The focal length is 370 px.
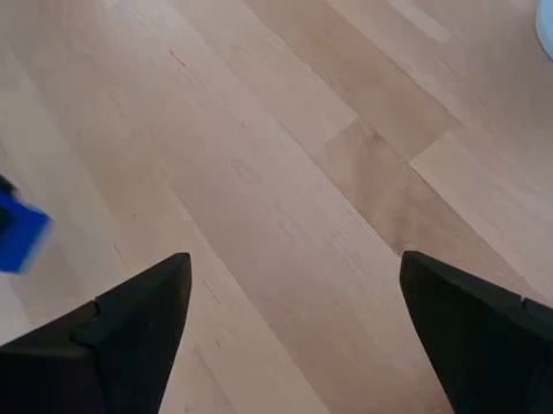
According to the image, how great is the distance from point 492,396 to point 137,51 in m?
0.338

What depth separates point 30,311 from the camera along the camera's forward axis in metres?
0.267

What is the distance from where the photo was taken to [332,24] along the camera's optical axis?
0.294 meters

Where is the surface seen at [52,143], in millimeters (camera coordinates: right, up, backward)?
(-186, 53, -304)

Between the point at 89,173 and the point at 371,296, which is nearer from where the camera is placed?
the point at 371,296

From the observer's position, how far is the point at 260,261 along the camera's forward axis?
0.252m

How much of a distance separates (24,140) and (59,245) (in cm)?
10.3

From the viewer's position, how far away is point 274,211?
0.854ft

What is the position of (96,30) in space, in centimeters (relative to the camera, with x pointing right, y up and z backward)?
(-16.2, 15.9, -33.0)

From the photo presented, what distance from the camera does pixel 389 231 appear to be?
9.64 inches

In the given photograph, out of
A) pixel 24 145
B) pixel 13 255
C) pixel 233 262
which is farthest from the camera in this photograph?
pixel 24 145

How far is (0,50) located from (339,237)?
0.357 m

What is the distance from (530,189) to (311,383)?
18.3 centimetres

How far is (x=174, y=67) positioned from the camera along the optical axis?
12.04 inches

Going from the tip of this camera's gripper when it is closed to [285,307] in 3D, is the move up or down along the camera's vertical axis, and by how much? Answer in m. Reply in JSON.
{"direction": "down", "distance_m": 0.047}

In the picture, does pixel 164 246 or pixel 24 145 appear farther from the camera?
pixel 24 145

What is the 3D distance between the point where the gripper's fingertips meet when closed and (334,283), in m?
0.139

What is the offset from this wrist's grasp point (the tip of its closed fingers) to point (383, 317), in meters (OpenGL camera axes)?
(0.058, -0.050, -0.122)

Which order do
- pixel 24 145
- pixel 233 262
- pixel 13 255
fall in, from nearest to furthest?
pixel 13 255 < pixel 233 262 < pixel 24 145

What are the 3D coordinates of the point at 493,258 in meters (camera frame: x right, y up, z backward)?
(0.133, -0.031, -0.231)

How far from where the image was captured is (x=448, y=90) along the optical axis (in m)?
0.265

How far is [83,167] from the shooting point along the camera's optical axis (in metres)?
0.293

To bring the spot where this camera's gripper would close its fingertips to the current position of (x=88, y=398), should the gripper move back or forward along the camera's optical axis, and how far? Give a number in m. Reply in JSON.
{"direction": "back", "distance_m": 0.054}

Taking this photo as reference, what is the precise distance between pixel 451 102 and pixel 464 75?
0.024 meters

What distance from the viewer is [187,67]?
30.4 centimetres
